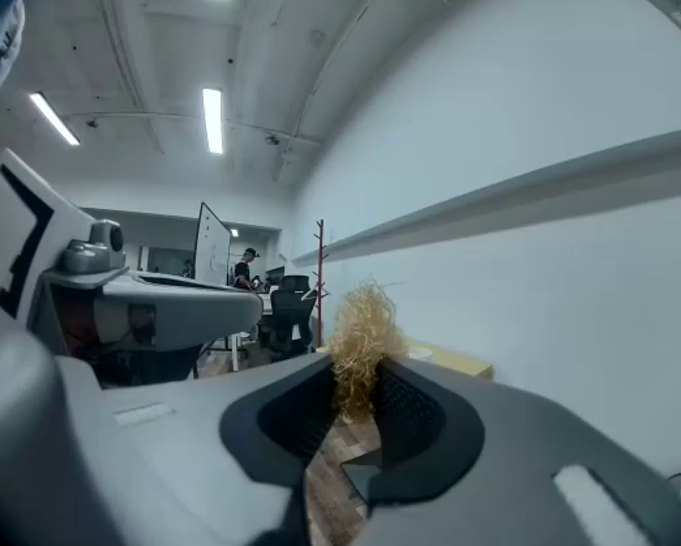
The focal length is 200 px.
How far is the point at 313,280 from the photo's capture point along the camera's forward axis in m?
2.891

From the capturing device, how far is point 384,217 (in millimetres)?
1202

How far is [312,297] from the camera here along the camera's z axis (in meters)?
1.865

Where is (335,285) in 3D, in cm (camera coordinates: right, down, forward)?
(-5.3, 14.1, 222.1)

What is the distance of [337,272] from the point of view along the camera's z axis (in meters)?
2.191

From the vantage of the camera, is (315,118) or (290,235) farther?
(290,235)

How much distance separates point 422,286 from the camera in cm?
110.8

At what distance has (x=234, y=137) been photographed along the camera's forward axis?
8.347 feet

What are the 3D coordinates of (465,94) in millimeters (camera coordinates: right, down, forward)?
(582, -843, 611)

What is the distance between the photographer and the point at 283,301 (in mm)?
1857

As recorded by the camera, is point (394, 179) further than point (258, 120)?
No

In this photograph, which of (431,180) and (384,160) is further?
(384,160)

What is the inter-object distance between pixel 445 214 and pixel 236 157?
3.746m

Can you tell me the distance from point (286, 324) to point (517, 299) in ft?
6.125

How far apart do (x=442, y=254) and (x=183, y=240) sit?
5.071m

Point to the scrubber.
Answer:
(362,332)

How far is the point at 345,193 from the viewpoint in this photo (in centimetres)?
173.0

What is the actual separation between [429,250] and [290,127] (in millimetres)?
2639
